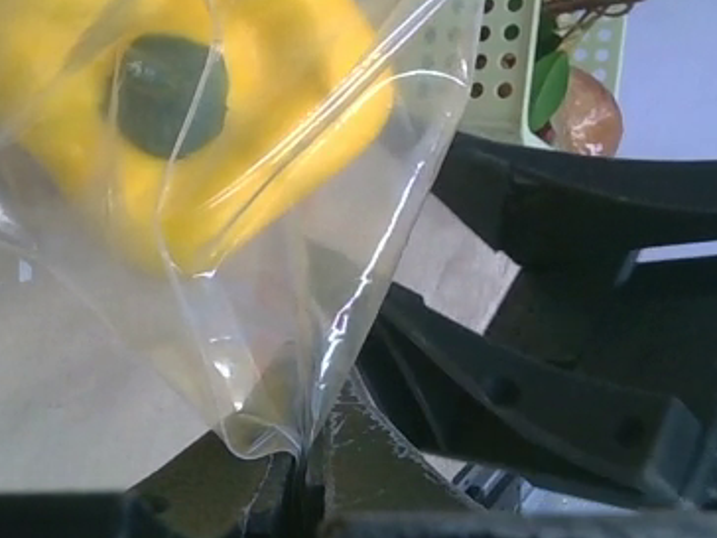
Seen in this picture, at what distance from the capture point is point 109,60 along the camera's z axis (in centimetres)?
13.2

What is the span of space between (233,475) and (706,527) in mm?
59

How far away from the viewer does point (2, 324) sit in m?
0.229

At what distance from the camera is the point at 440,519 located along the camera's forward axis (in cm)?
3.4

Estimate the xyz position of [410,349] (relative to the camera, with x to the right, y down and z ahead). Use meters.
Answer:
(0.014, 0.022, 0.215)

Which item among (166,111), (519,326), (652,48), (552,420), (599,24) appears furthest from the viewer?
(652,48)

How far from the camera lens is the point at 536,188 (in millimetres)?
229

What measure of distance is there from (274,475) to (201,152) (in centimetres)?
6.8

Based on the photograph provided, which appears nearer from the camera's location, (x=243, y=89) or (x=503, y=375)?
(x=243, y=89)

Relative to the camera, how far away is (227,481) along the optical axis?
8.1 cm

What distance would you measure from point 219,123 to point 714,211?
13.6 centimetres

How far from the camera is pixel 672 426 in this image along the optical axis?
0.170 m

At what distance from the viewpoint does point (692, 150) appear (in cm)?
74.2

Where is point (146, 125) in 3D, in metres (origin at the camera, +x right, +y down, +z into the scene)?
(-0.037, -0.025, 0.133)

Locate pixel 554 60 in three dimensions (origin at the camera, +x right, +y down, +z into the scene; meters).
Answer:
(0.098, -0.104, 0.378)

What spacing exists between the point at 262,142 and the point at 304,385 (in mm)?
44

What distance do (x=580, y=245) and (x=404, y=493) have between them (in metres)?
0.215

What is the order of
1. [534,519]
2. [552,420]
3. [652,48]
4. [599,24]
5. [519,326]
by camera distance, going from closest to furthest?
[534,519]
[552,420]
[519,326]
[599,24]
[652,48]

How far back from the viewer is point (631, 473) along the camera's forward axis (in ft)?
0.548

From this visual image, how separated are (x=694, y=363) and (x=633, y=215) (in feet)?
0.153

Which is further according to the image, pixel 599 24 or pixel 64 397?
pixel 599 24

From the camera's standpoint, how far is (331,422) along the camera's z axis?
0.101 meters

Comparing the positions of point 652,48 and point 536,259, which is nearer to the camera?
point 536,259
